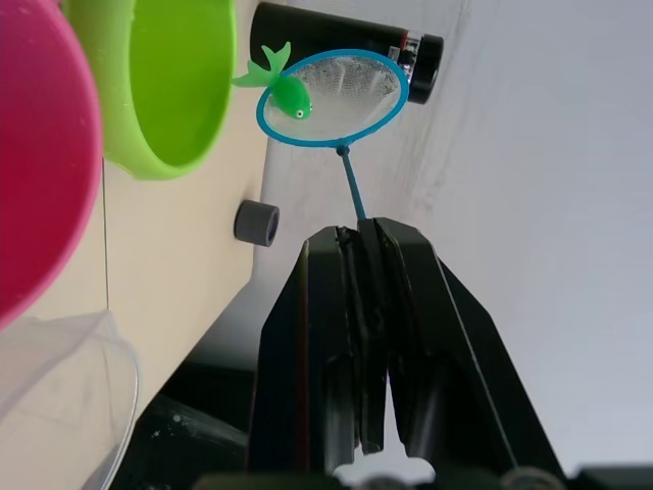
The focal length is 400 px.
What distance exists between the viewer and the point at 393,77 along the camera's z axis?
210 mm

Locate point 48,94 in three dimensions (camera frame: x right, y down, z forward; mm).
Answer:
(-95, -51, 136)

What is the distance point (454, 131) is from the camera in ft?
2.120

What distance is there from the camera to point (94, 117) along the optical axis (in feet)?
0.463

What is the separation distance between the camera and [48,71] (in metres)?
0.130

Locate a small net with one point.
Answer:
[333,94]

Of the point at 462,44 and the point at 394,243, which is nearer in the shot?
the point at 394,243

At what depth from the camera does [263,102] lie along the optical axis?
0.708ft

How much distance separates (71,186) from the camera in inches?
5.90

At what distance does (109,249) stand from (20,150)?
18.1cm

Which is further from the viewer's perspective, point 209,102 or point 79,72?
point 209,102

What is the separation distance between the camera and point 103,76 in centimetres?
15.4

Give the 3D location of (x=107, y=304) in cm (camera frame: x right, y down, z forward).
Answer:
(-18.2, 5.2, 33.1)

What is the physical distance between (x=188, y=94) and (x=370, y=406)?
0.722ft

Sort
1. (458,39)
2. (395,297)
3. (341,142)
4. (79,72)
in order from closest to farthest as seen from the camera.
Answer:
(395,297) → (79,72) → (341,142) → (458,39)

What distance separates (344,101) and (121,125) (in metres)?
0.109

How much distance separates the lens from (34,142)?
14.7cm

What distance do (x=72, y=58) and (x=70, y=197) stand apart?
0.164 ft
